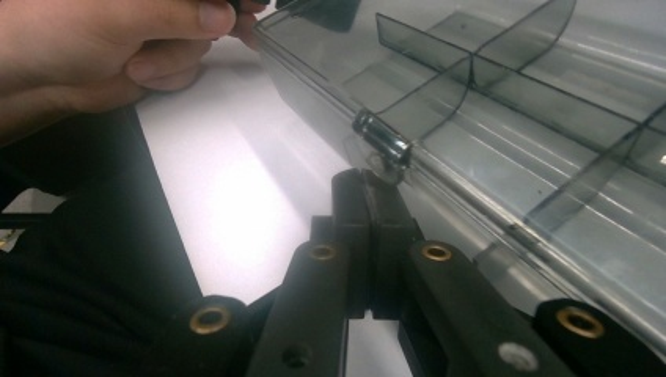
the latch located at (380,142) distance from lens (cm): 8.9
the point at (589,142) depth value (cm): 12.0
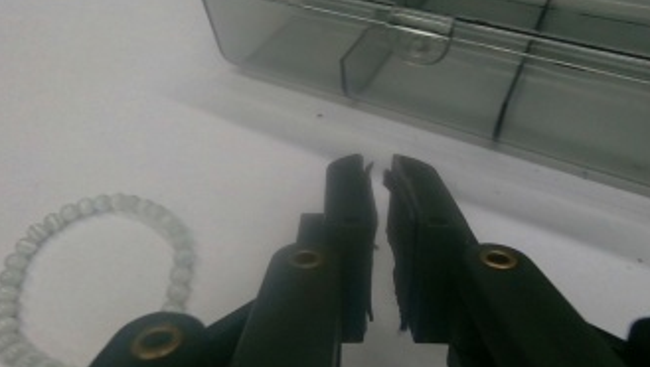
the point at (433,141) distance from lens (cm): 16.2
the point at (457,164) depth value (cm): 15.3
